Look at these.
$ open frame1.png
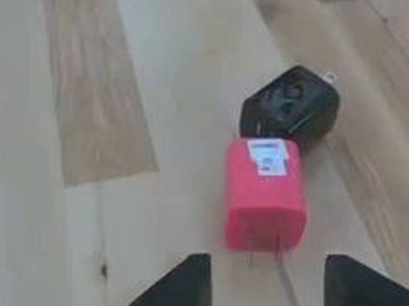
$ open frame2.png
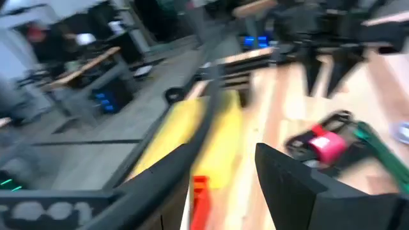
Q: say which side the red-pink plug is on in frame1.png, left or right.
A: right
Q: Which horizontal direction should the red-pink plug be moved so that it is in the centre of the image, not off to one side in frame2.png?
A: left
